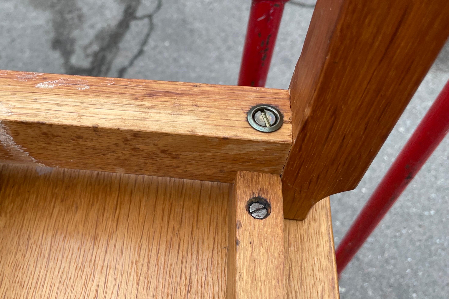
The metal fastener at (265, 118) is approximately 15 mm in width.
